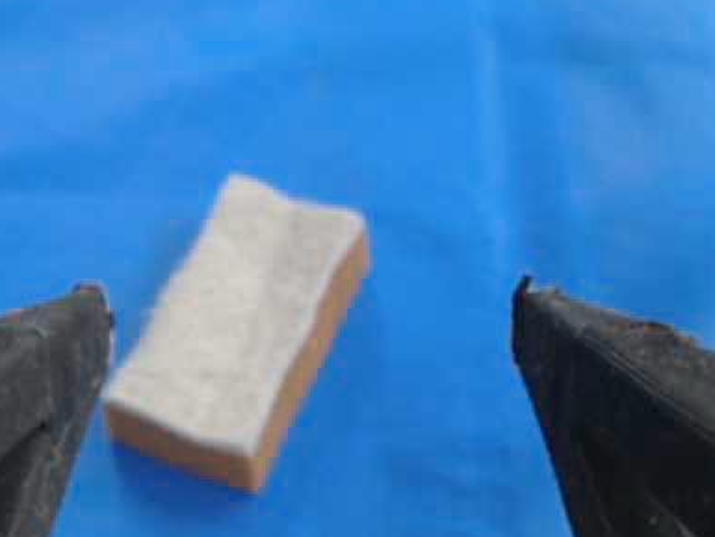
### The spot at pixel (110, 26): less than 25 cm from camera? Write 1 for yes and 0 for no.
0

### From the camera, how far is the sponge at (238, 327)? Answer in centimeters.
40.5 cm

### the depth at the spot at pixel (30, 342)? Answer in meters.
0.133 m

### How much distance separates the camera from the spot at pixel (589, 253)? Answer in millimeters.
463 mm

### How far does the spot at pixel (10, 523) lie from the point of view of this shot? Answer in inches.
5.2 in

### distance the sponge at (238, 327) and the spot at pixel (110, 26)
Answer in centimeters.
19.5 cm

